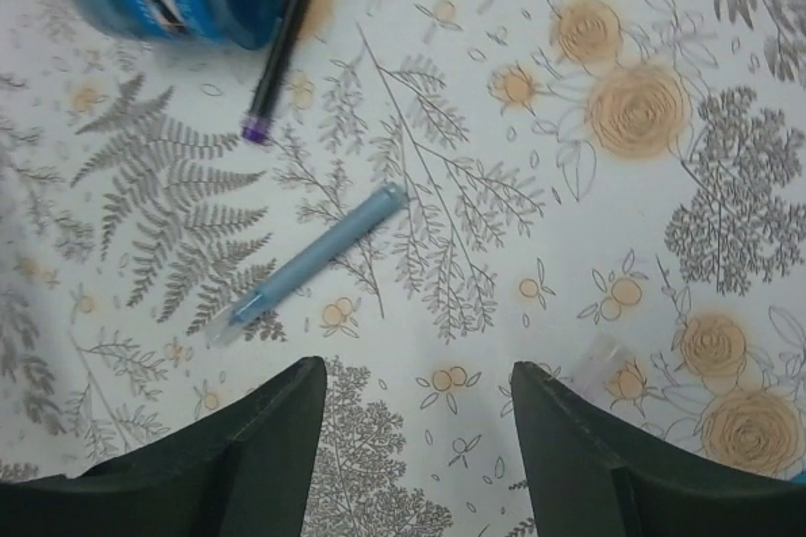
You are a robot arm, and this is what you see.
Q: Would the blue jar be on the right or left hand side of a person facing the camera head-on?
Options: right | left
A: right
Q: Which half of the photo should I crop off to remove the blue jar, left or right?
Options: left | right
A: left
